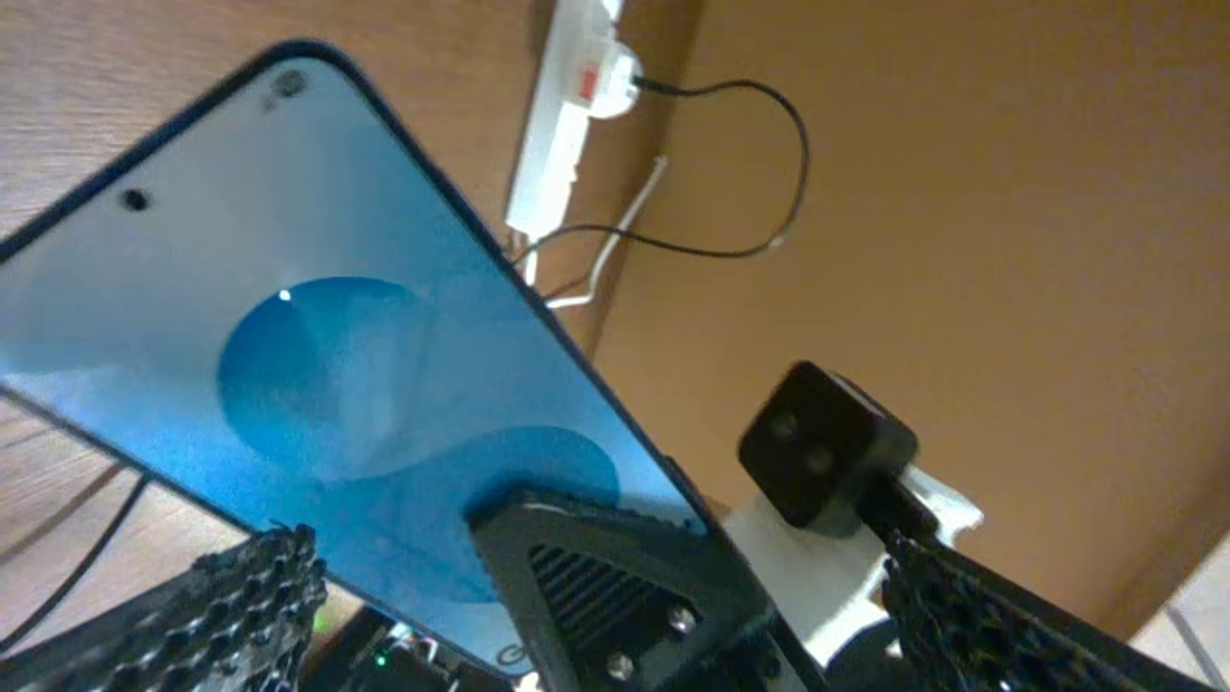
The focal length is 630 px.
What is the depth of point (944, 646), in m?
0.09
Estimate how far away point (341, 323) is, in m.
0.11
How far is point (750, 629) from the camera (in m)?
0.17
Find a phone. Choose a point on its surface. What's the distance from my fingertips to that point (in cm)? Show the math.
Where the fingertips would meet: at (610, 568), depth ≈ 9.5 cm
Phone: at (279, 329), depth ≈ 10.9 cm
Forward = object depth − fingertip depth = 10.9 − 9.5 = 1.4 cm
Right of the fingertips ≈ -5.8 cm
Down from the fingertips ≈ -3.7 cm
Total distance = √(forward² + right² + down²) = √(1.4² + (-5.8)² + (-3.7)²) = 7.0 cm
